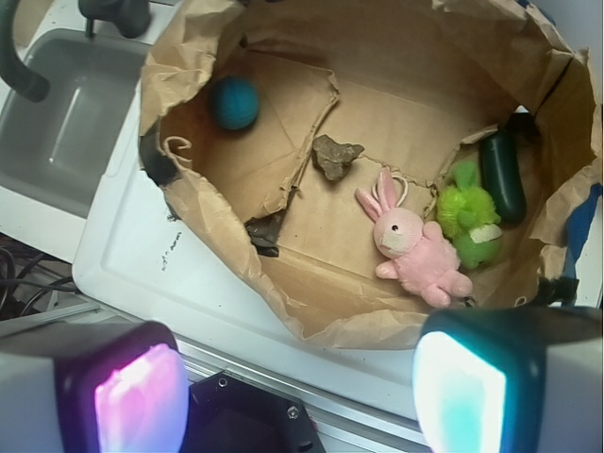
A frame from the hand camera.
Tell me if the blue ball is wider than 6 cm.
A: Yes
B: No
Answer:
B
